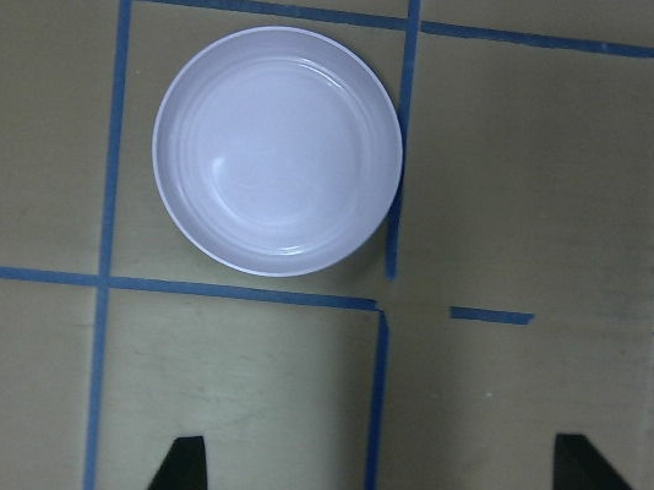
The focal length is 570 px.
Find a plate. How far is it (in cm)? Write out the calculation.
Location: (277, 134)
Endpoints: (152, 151), (401, 151)
Span in the image = 401 - 152 = 249 px
True span: about 20.3 cm
Distance = focal length * true span / span in the image = 570 * 20.3 / 249 = 46.5 cm
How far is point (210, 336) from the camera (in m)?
0.49
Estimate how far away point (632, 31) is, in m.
0.49
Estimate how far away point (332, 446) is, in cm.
49.8
